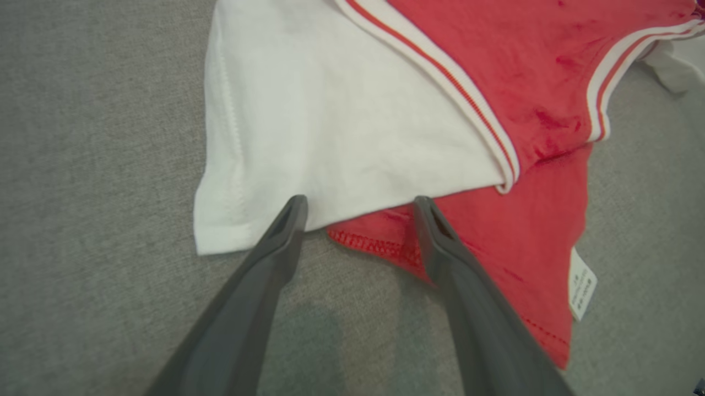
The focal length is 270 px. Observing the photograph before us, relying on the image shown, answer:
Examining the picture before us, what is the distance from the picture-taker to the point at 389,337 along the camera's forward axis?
101 mm

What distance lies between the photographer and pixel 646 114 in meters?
0.18

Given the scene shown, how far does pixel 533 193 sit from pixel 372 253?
3.49 inches

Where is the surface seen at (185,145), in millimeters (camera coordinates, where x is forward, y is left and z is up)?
(112, 70, 19)

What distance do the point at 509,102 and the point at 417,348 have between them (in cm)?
13.0

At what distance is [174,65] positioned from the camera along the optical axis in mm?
125

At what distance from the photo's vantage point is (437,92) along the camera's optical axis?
137 millimetres

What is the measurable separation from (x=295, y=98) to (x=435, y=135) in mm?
68

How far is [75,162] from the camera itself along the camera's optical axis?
4.00 inches

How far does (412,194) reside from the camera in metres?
0.12

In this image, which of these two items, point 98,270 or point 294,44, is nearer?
point 98,270

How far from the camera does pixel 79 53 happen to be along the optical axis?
0.12 meters

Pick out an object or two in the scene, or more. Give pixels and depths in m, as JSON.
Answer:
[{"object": "white sleeve", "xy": [330, 121], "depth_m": 0.124}]

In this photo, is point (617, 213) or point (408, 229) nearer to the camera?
point (408, 229)

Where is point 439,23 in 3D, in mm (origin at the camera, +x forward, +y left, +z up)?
(154, -50, 97)

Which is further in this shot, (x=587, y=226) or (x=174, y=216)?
(x=587, y=226)

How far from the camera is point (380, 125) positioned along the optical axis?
12.8cm

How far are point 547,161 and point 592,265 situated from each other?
0.06m
